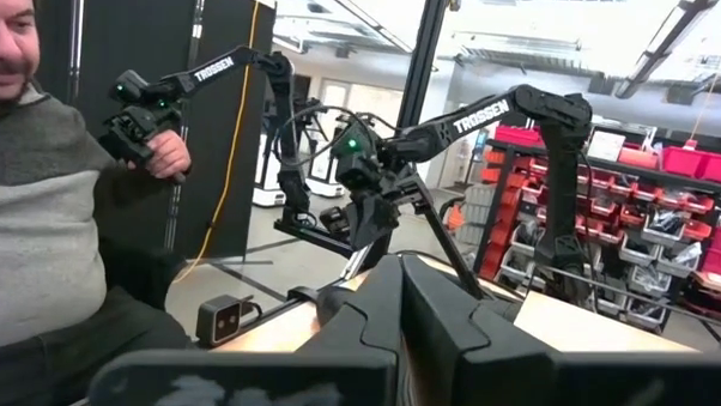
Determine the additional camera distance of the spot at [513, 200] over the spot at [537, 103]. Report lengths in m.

1.58 m

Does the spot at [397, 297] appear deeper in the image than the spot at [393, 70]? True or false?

false

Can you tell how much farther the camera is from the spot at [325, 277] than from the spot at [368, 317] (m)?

2.39 m

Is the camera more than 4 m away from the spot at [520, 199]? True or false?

false

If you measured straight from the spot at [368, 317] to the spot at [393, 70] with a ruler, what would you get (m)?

4.37 m

